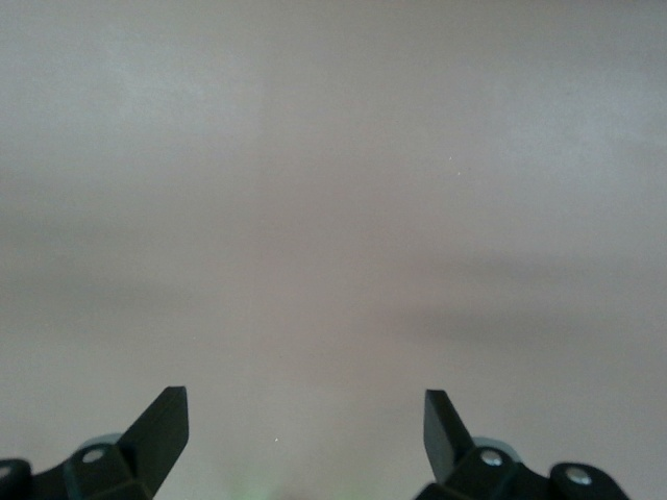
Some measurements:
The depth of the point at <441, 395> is 0.144m.
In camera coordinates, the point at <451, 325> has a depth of 0.571m.
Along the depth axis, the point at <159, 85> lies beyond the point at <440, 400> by 0.372m.
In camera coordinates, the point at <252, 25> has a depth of 0.492m.
